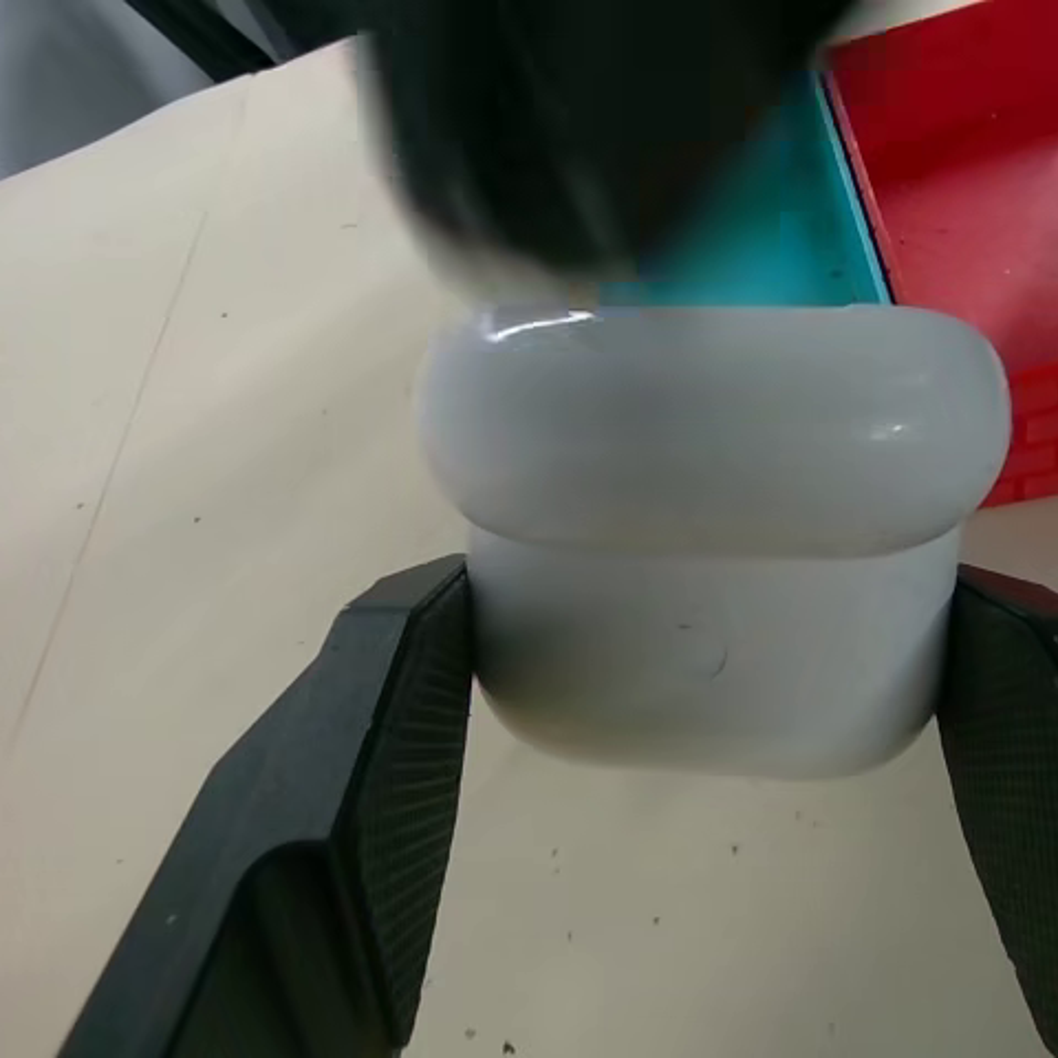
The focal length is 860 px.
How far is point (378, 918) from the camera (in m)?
0.064
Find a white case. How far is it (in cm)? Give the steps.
Position in the image: (708, 543)
Edges: (470, 548), (960, 540)
Span in pixels = √((960 − 470)² + (548 − 540)²) = 490 px
Physical span ≈ 5.0 cm
Depth = focal length × physical span ÷ span in pixels = 860 × 5.0 ÷ 490 = 8.8 cm
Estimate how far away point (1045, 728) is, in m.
0.071
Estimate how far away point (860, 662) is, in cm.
8.4
